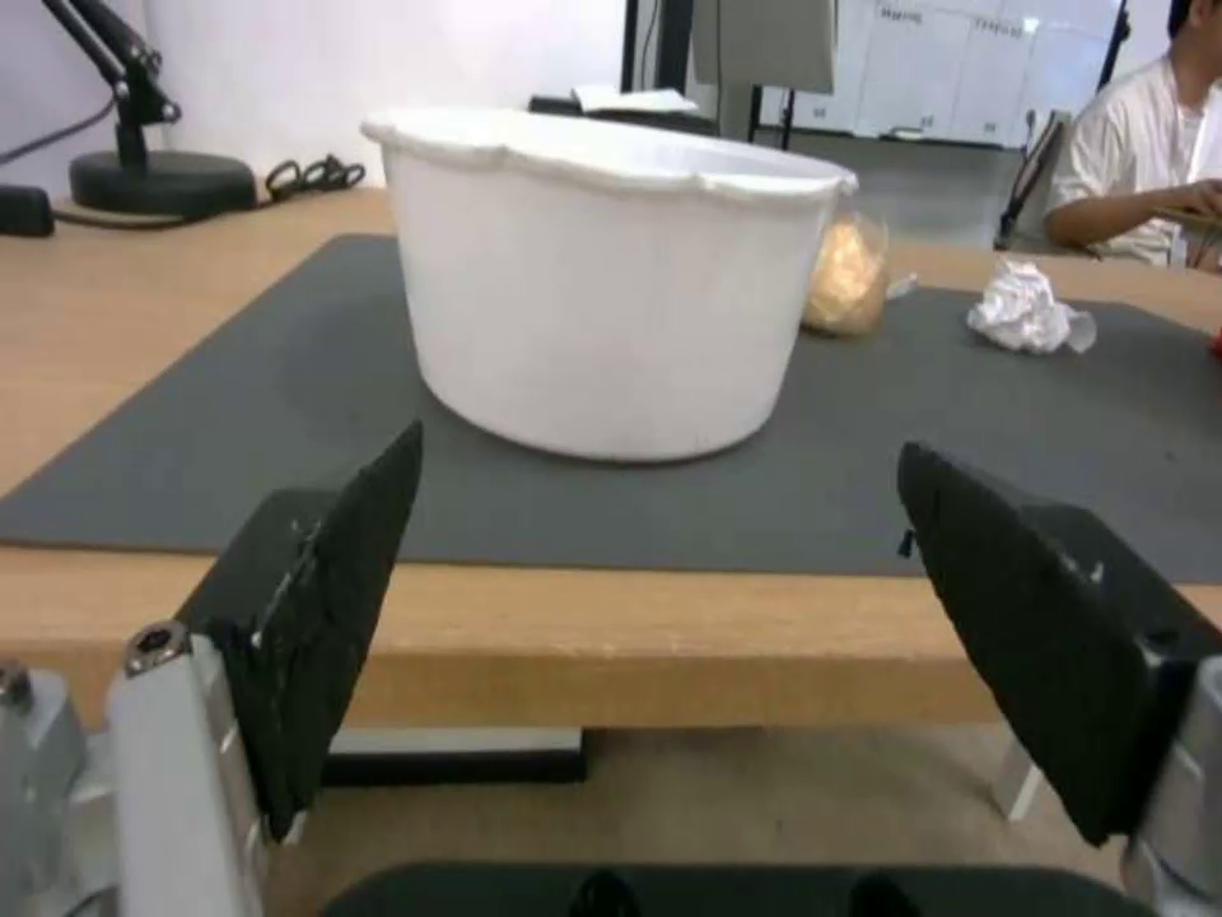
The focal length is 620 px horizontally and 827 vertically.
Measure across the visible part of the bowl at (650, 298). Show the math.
Physical size ≈ 18.7 cm
Edge pixels: (400, 257), (800, 323)
Size in the image = √((800 − 400)² + (323 − 257)²) = 405 px
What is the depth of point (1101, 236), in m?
1.70
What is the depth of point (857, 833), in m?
1.08
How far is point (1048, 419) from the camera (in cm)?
38.3
